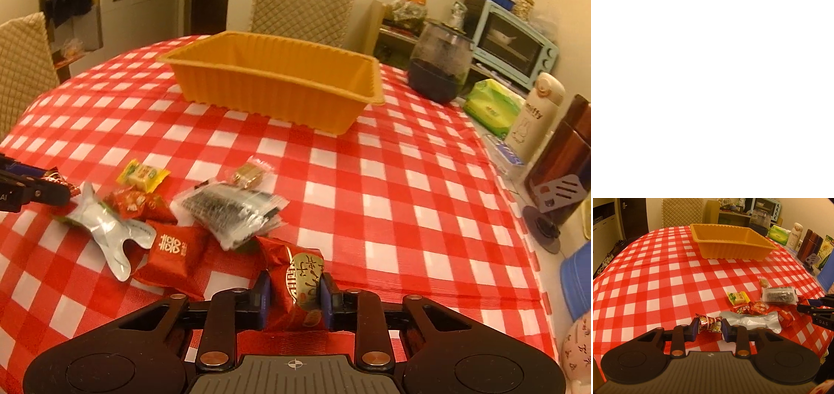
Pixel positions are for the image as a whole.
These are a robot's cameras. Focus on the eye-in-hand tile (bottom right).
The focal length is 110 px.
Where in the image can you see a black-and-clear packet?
(779, 296)

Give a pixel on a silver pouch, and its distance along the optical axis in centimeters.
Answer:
[752, 323], 16.6 centimeters

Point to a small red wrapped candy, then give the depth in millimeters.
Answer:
(709,324), 143 millimeters

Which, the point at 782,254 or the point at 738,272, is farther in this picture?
the point at 782,254

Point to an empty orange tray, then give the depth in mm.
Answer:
[735, 243], 261 mm

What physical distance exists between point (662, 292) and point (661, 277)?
48mm

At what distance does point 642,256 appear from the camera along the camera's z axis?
1.012ft

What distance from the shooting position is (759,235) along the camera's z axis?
36.8cm

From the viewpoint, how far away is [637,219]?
187.4cm

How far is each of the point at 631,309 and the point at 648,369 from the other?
18.9 cm

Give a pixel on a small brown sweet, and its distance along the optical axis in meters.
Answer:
(764, 282), 0.256 meters

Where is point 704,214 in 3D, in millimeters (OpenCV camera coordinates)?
(-70, -969, 1134)

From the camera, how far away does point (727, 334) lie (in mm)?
98

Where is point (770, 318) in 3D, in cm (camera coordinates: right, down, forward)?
(10.5, 4.4, 17.4)

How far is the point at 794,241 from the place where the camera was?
0.455 metres

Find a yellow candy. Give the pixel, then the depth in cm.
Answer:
(737, 297), 21.5 cm

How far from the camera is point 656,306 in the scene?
0.644 ft

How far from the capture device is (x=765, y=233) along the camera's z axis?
1.735ft

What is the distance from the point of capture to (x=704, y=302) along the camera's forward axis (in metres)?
0.215

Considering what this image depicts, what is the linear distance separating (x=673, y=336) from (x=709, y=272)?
214 mm

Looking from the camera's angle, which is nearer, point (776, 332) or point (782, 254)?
point (776, 332)

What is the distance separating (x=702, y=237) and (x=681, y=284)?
0.264 meters

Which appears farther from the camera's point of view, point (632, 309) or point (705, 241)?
point (705, 241)
